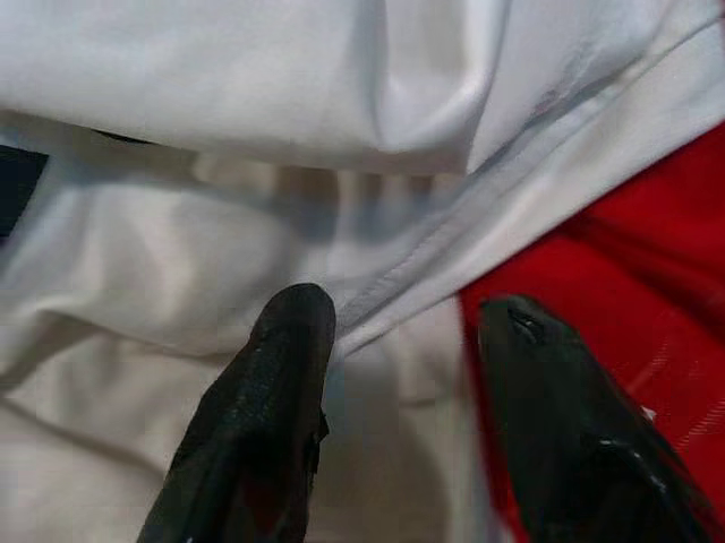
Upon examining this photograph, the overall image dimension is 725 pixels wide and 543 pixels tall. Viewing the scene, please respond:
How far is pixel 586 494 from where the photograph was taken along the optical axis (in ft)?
0.204

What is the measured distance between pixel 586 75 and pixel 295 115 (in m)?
0.067

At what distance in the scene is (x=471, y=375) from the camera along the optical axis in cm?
13.1

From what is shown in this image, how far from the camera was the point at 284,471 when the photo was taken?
0.063 meters

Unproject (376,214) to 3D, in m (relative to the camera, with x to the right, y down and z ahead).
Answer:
(0.003, -0.015, 0.121)

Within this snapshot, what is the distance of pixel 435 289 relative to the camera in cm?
12.9

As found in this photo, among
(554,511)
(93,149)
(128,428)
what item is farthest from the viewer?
(128,428)

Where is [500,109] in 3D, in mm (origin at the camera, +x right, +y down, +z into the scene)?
(26, -32, 90)

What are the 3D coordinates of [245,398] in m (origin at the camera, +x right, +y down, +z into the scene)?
(-0.017, 0.018, 0.065)

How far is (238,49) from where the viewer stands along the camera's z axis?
7.2 cm

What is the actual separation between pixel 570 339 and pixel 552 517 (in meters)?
0.027

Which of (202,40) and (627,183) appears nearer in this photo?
(202,40)

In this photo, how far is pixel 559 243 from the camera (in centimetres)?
12.4

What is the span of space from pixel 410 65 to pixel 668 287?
3.41 inches

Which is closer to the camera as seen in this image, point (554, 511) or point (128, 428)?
point (554, 511)

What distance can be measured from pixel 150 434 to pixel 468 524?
0.092 m

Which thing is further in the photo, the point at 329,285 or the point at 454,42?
the point at 329,285

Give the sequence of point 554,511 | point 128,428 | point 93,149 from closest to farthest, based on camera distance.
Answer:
point 554,511
point 93,149
point 128,428

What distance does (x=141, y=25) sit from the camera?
7.1cm

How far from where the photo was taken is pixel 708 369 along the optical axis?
0.109 meters

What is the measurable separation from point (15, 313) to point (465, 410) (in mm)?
117

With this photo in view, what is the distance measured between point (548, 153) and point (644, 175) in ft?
0.080

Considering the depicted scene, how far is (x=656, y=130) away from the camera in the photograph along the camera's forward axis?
110 mm
